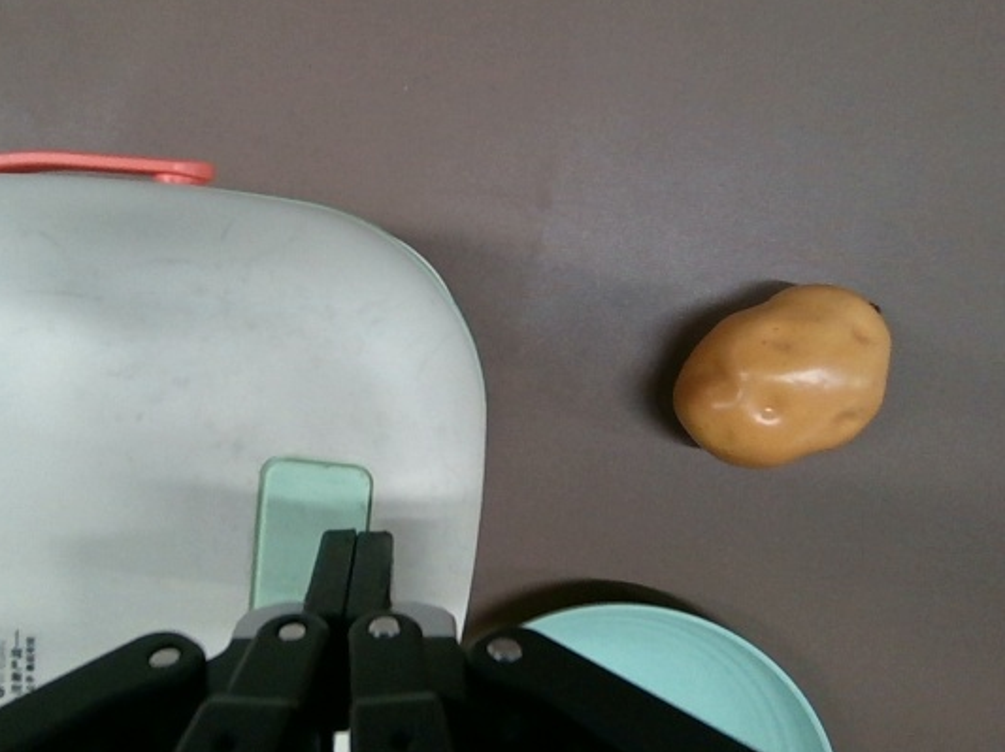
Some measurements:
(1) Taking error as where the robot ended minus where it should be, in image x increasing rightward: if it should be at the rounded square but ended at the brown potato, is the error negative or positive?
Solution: positive
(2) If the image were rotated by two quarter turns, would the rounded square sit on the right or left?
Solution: right
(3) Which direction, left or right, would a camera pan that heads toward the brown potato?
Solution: right
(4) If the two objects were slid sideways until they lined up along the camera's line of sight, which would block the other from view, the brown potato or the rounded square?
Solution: the rounded square
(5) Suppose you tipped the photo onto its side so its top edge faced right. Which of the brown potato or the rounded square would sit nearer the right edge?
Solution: the brown potato
